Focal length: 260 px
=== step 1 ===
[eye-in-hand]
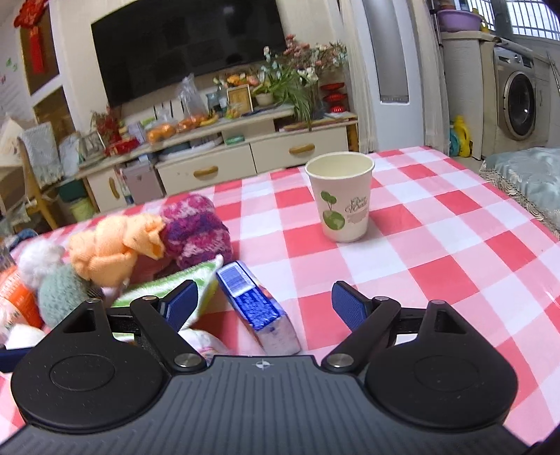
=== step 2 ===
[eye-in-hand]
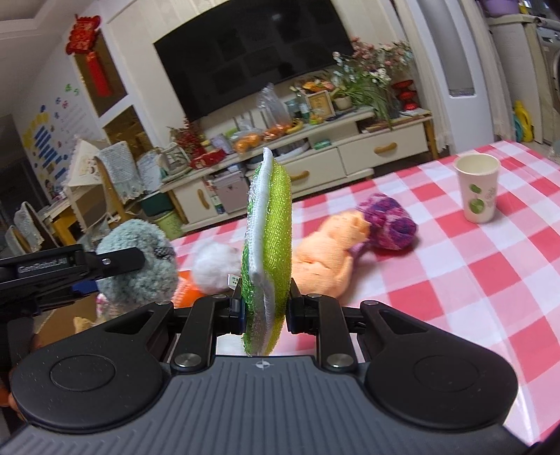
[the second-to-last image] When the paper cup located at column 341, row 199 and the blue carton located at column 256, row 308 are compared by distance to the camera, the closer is the blue carton.
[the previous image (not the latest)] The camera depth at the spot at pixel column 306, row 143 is 51.1 inches.
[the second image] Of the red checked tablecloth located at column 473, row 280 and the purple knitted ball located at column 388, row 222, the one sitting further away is the purple knitted ball.
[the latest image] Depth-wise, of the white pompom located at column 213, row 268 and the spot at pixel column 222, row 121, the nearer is the white pompom located at column 213, row 268.
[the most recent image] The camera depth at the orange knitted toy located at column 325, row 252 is 10.3 inches.
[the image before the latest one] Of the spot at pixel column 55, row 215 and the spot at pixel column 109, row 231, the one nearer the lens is the spot at pixel column 109, row 231.
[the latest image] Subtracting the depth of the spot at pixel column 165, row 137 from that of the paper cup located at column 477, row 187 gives -57.3 inches.
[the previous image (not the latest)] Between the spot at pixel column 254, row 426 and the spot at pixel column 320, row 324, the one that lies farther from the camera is the spot at pixel column 320, row 324.
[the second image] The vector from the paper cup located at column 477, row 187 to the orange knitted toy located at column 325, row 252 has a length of 8.5 inches.
